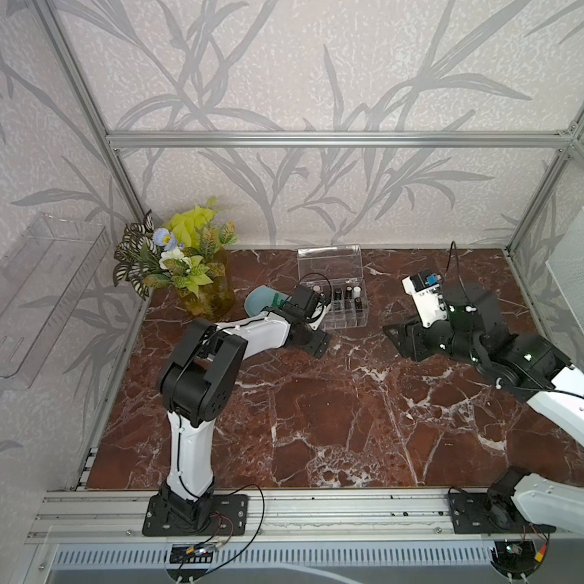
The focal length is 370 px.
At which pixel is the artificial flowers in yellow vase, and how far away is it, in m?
(185, 254), 0.898 m
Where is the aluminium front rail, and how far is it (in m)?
(60, 514), 0.767 m
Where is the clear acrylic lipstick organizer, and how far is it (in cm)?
(339, 267), 118.3 cm
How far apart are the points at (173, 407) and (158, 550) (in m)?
0.377
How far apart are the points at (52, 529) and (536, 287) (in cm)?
136.2
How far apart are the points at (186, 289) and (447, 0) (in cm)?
83.5
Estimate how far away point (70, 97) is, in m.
0.853
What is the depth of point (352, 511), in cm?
76.5
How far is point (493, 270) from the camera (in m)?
1.178
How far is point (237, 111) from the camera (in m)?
0.928
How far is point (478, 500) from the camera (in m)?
0.762
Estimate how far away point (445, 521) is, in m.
0.746
